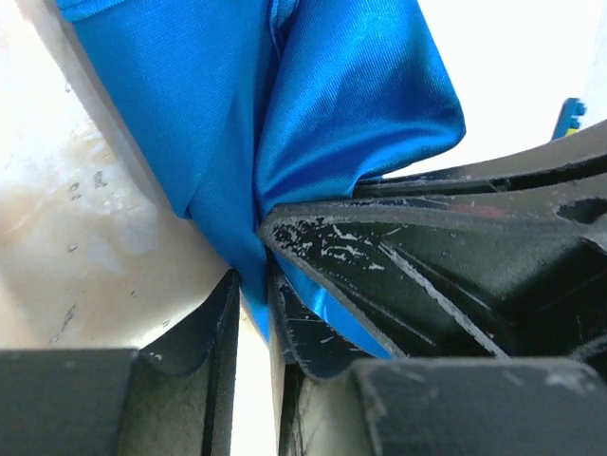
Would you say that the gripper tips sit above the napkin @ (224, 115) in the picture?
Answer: no
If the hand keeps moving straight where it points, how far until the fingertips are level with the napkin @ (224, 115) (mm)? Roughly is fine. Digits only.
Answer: 15
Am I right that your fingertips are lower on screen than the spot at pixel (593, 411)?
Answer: no
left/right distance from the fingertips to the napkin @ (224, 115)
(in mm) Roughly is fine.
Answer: left 8
